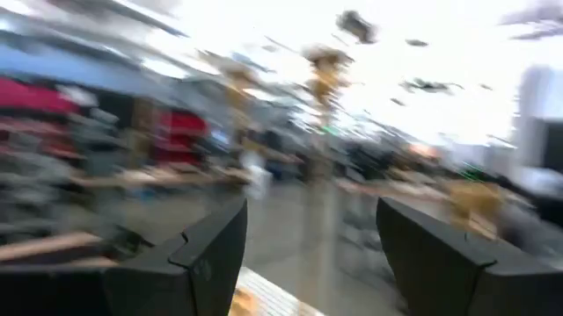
Q: sideways and vertical correction to aim the gripper at the white patterned platform?
A: left by 0.6 inches, then down by 8.0 inches
Q: How far ahead of the fingertips is the white patterned platform, measured along the gripper's pointing direction?
A: about 5.6 inches
